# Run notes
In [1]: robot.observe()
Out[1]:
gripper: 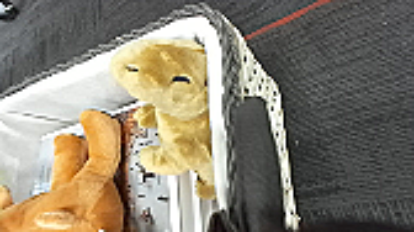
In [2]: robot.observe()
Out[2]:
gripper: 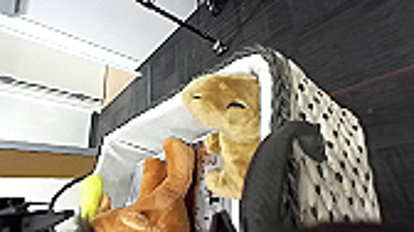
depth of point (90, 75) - 137.6 inches
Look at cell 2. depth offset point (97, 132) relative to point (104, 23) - 68.8 inches
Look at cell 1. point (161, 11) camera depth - 16.8 inches
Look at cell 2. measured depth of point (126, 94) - 109.2 inches
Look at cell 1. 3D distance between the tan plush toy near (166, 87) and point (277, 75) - 8.1 inches
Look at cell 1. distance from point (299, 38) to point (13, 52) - 35.9 inches
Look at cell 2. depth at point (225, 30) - 58.7 inches
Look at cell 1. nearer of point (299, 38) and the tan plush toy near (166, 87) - The tan plush toy near (166, 87)
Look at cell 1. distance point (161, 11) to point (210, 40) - 13.2 inches
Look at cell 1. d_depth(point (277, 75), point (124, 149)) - 1.9 inches
